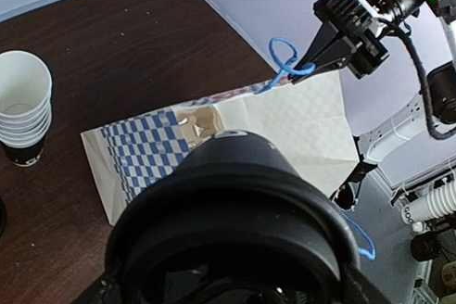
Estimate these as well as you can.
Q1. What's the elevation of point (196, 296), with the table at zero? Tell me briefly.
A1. Its height is 41.3 cm.

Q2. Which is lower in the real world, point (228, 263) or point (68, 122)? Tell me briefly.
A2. Point (68, 122) is lower.

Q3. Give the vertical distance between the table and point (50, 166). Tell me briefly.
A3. It's 0.0 cm up.

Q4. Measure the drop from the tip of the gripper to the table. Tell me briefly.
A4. I'd estimate 40.6 cm.

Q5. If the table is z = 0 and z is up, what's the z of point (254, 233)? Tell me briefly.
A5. It's 43.5 cm up.

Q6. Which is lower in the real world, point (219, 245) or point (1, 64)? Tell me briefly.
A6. Point (1, 64) is lower.

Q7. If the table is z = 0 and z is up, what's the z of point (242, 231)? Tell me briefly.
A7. It's 43.3 cm up.

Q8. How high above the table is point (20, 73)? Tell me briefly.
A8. Its height is 17.5 cm.

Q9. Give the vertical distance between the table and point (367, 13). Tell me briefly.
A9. Its height is 42.8 cm.

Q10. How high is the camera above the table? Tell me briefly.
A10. The camera is at 49.9 cm.

